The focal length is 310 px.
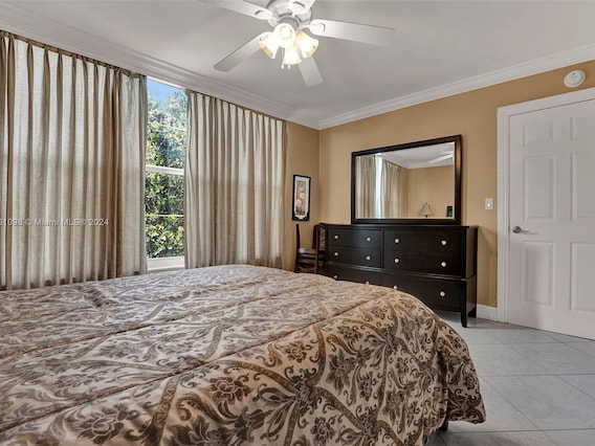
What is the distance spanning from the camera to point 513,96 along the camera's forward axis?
2.95 meters

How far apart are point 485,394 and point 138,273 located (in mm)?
2808

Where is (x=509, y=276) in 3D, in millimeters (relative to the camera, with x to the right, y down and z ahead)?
(2109, 534, 2941)

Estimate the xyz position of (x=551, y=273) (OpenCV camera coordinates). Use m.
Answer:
(2.34, 0.47, 2.71)

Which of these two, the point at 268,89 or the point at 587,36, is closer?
the point at 587,36

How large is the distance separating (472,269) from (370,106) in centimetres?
236

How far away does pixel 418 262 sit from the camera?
3.17 m

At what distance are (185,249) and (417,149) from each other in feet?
9.40

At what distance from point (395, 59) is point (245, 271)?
2.36 meters

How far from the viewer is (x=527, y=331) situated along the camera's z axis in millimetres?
2733

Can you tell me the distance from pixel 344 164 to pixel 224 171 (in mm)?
1785

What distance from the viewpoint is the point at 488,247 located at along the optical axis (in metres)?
3.09

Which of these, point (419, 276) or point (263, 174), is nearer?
point (419, 276)

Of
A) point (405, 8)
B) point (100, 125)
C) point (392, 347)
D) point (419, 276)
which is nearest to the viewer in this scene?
point (392, 347)

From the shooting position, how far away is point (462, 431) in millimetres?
1433

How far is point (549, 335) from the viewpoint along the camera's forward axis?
2.62m

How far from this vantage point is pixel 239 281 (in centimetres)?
168

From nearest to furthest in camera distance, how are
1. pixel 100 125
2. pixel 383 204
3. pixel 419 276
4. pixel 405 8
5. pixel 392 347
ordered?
pixel 392 347, pixel 405 8, pixel 100 125, pixel 419 276, pixel 383 204

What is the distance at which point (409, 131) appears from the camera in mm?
3703

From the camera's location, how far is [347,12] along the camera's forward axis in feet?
7.12

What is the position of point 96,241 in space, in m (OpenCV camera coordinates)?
(-1.67, 0.15, 2.62)

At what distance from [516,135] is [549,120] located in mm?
266

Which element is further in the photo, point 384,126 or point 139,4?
point 384,126
